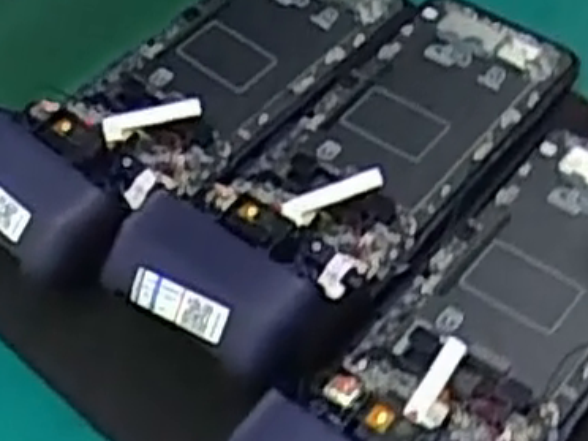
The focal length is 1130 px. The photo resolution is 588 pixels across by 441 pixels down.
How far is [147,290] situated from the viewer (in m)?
0.40

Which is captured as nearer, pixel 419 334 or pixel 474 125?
pixel 419 334

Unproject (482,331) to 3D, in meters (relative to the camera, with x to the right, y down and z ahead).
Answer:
(0.068, 0.040, 0.409)

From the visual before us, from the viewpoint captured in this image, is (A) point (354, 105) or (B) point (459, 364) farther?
(A) point (354, 105)

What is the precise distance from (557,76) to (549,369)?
0.465 feet

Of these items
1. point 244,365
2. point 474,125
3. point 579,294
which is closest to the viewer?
point 244,365

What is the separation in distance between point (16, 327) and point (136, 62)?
0.448 feet

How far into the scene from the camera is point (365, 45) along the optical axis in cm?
50.0

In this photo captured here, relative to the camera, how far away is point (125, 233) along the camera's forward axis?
1.332ft

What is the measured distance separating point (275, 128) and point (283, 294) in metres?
0.11

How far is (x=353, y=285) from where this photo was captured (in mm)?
417

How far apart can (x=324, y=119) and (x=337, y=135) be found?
13mm

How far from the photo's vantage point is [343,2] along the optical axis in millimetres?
515

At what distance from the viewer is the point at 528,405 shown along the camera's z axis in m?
0.39

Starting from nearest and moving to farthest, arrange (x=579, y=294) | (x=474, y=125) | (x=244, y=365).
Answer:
1. (x=244, y=365)
2. (x=579, y=294)
3. (x=474, y=125)

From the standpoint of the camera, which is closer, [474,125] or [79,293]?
[79,293]

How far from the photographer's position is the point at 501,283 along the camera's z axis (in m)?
0.42

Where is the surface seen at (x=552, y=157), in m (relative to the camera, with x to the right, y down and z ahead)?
(0.104, -0.025, 0.459)

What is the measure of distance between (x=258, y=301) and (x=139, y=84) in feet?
0.47

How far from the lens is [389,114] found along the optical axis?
1.560 ft

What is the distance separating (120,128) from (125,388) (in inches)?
4.34

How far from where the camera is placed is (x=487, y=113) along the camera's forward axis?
18.71 inches

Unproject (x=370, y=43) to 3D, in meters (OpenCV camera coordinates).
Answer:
(0.034, -0.078, 0.500)
